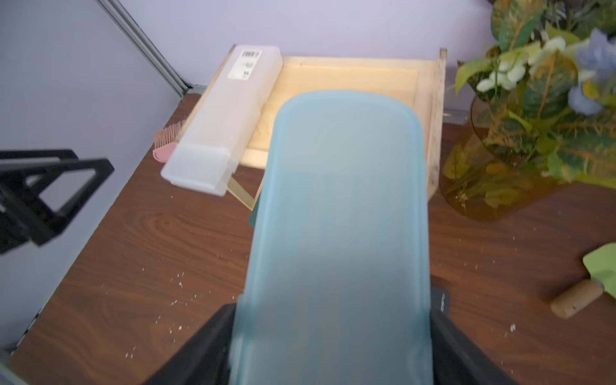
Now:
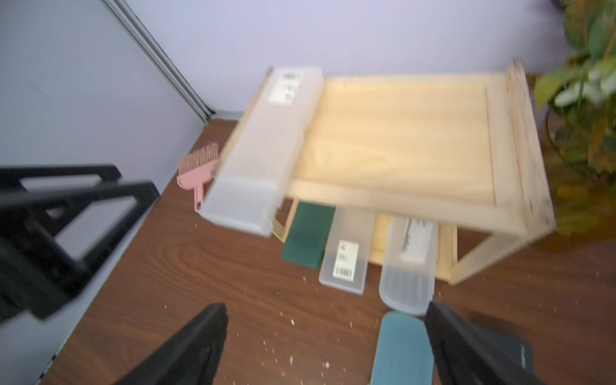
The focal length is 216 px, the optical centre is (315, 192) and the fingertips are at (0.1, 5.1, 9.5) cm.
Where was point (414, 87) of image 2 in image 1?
[360, 69]
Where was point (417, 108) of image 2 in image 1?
[359, 88]
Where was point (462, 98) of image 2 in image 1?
[398, 81]
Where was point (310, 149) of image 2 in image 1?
[265, 122]
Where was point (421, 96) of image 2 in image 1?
[365, 77]
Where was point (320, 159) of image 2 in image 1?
[272, 132]
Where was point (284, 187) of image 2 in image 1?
[238, 155]
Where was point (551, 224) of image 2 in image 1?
[435, 183]
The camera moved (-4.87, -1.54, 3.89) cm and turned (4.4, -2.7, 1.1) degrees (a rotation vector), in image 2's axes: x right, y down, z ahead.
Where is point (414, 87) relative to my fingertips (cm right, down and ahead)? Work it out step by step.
In image 1: (360, 69)
Lens distortion: small
Corrected for the turn = (360, 69) rotated by (-4.4, 2.7, -1.1) degrees = (367, 88)
Disparity in x = 367 − 414 = -47 px
Pixels from centre = 367 − 315 = 52 px
Depth = (focal length × move right − pixels from centre × move ahead) / disparity = (216 × (-4.87) − 52 × 3.89) / (-47) = (-1051.92 − 202.28) / (-47) = -1254.2 / (-47) = 26.7 cm
Right of the camera ≈ 12.2 cm
Down from the camera ≈ -12.2 cm
From the fingertips = (right, down, depth) − fingertips = (12.2, -12.2, 26.7) − (0.1, 5.1, 9.5) = (12.1, -17.3, 17.2) cm
Between the fingers? no
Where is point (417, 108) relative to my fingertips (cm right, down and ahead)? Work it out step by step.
In image 1: (359, 88)
Lens distortion: small
Corrected for the turn = (359, 88) rotated by (-4.4, 2.7, -1.1) degrees = (366, 106)
Disparity in x = 366 − 417 = -51 px
Pixels from centre = 366 − 315 = 51 px
Depth = (focal length × move right − pixels from centre × move ahead) / disparity = (216 × (-4.87) − 51 × 3.89) / (-51) = (-1051.92 − 198.39) / (-51) = -1250.31 / (-51) = 24.5 cm
Right of the camera ≈ 11.6 cm
Down from the camera ≈ -8.9 cm
From the fingertips = (right, down, depth) − fingertips = (11.6, -8.9, 24.5) − (0.1, 5.1, 9.5) = (11.5, -14.0, 15.0) cm
Between the fingers? no
